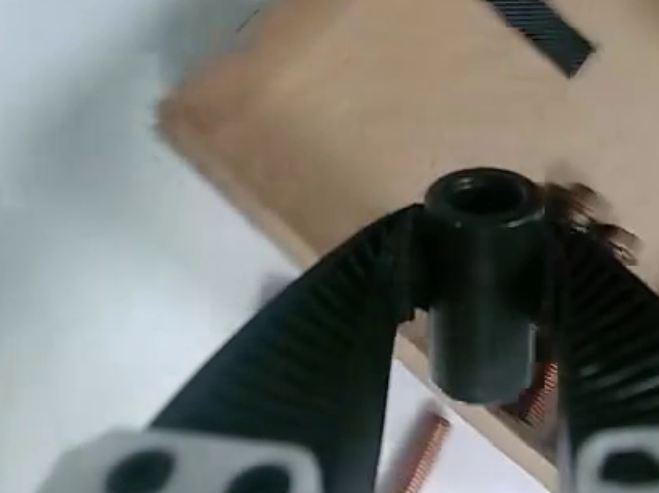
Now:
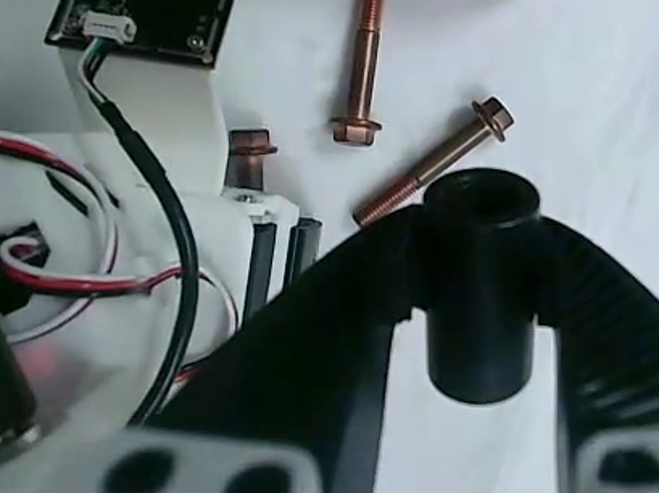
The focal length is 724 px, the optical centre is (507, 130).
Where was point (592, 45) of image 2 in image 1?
out of view
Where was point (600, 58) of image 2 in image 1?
out of view
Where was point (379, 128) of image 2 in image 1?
out of view
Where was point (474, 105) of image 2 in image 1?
out of view
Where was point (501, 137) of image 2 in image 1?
out of view
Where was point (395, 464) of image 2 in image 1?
out of view
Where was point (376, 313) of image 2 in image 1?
on the gripper
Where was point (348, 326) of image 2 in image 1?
on the gripper
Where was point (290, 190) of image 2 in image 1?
out of view
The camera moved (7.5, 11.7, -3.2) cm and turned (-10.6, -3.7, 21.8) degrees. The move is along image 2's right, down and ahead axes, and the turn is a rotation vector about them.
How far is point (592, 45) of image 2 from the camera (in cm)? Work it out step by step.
In image 1: out of view, so can't triangulate
Estimated depth: about 31.0 cm
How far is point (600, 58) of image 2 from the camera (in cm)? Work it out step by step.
In image 1: out of view, so can't triangulate
Estimated depth: about 31.0 cm
